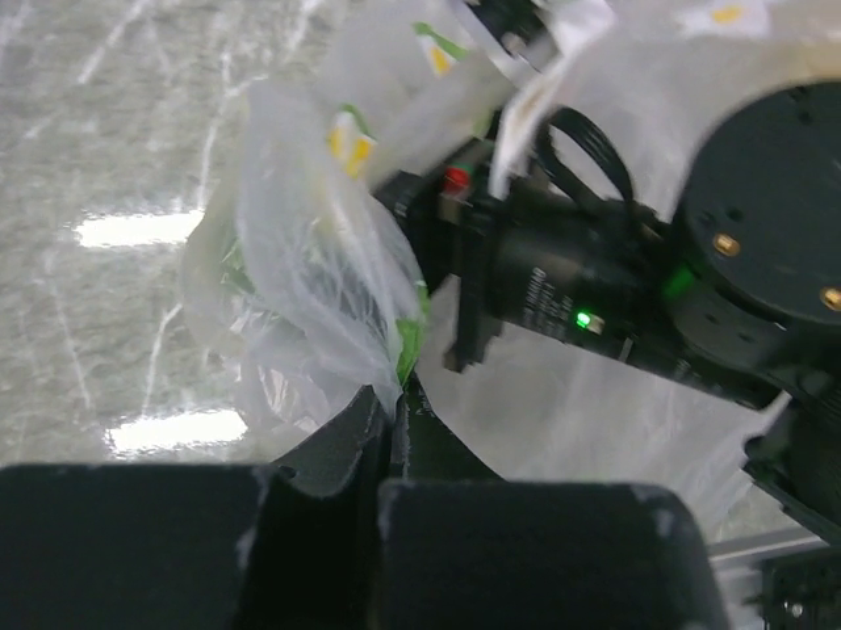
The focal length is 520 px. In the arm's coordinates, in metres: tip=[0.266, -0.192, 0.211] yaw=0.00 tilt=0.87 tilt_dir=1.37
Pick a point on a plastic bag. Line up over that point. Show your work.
Plastic bag: at (547, 410)
Going straight down, the gripper lands at: (344, 333)
Error right in the image ≈ 0.148 m
Error up in the image ≈ -0.058 m
Image right, in the arm's axes = (cos(yaw), sin(yaw)) = (cos(0.00), sin(0.00)) = (1.000, 0.000)
Image up, in the arm's axes = (-sin(yaw), cos(yaw)) = (0.000, 1.000)
Move = error right × image right + error up × image up = 0.148 × (1.000, 0.000) + (-0.058) × (0.000, 1.000) = (0.148, -0.058) m
Target = tip + move = (0.266, -0.192) + (0.148, -0.058) = (0.414, -0.250) m
Distance to move = √(0.148² + (-0.058)²) = 0.159 m
Lined up to begin with (within 0.02 m)? 0.159 ≥ 0.02, so no
